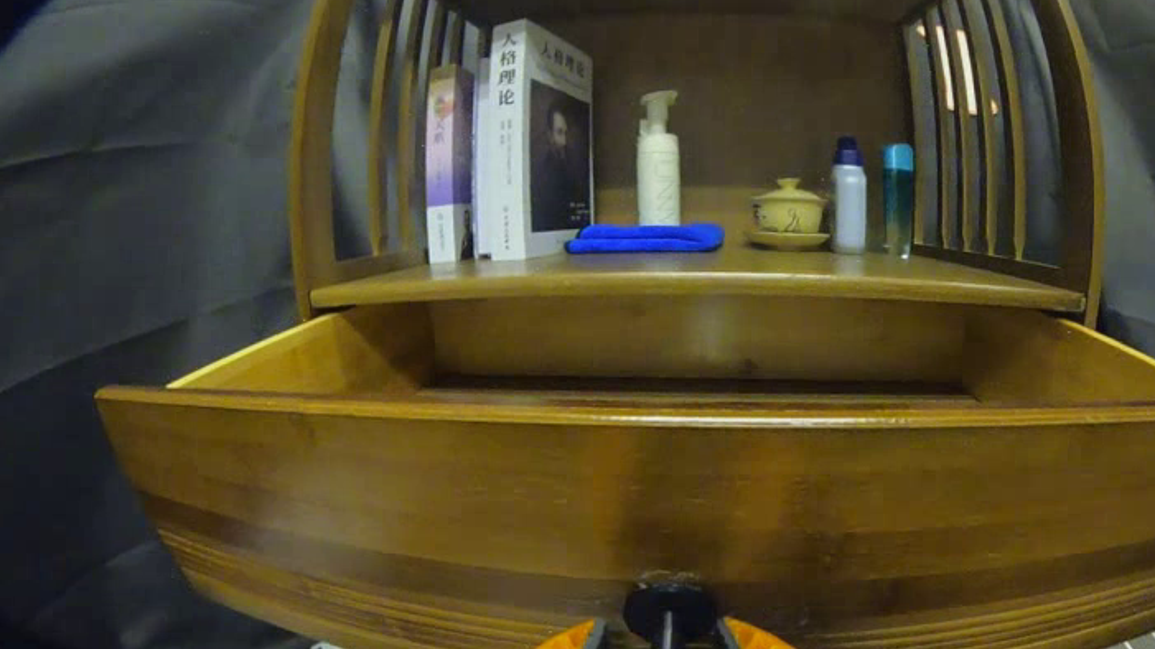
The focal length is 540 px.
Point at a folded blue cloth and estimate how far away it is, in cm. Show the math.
Pixel: (646, 238)
Edges: (570, 240), (723, 237)
Size in the image = √((723 − 570)² + (240 − 237)²) = 153 px
Physical size ≈ 14.3 cm
Distance from the camera = focal length × physical size / size in the image = 540 × 14.3 / 153 = 50.5 cm
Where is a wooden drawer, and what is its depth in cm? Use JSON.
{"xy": [696, 514], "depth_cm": 14.0}
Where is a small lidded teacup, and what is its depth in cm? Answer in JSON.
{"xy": [788, 213], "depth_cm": 47.8}
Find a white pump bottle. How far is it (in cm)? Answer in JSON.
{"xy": [658, 160], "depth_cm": 48.6}
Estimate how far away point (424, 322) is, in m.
0.439
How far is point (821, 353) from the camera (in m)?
0.438
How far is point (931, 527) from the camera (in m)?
0.136
